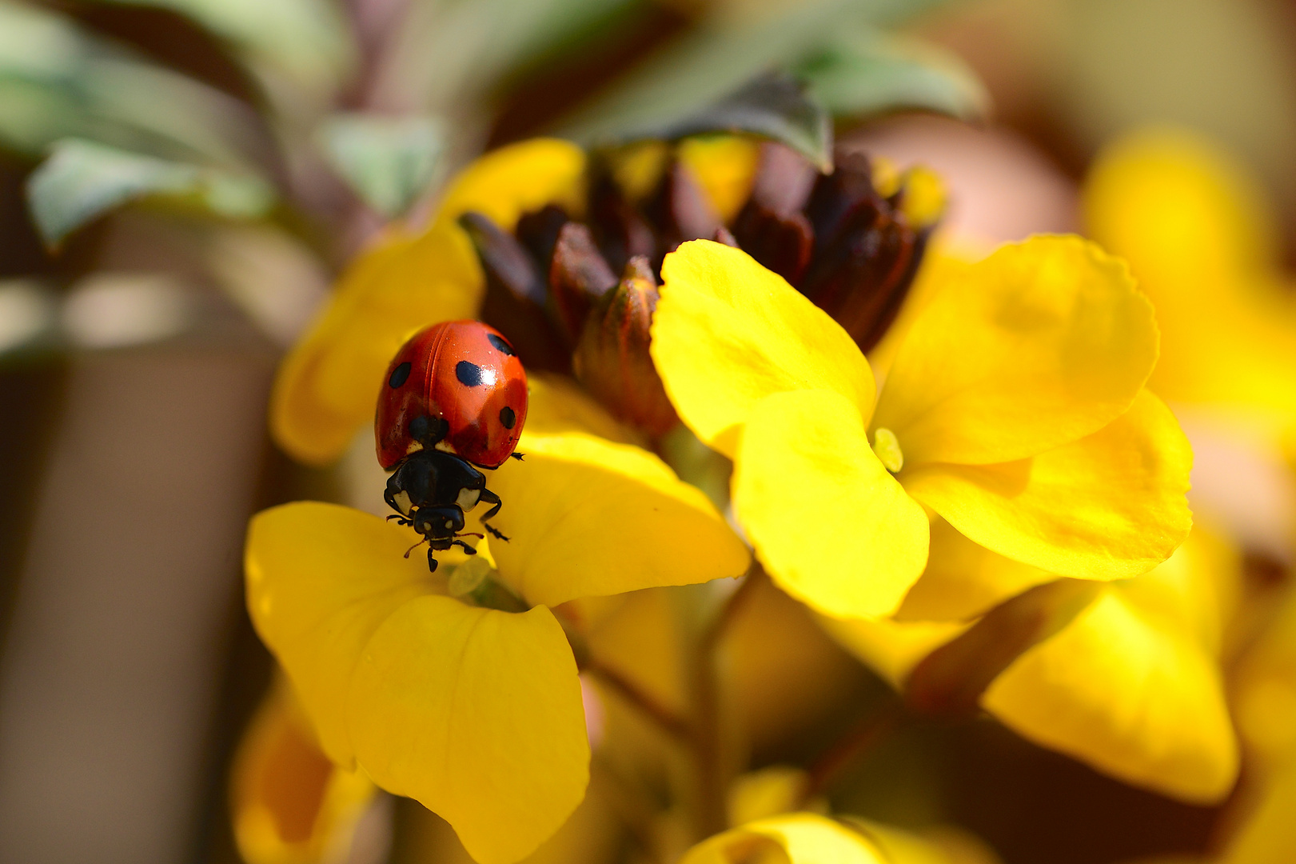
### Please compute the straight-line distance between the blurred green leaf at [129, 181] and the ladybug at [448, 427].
Around 0.7 inches

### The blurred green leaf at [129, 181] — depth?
Around 2.5 inches

